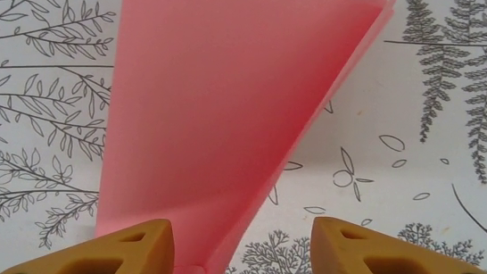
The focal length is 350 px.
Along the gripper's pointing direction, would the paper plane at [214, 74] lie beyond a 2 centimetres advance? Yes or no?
Yes.

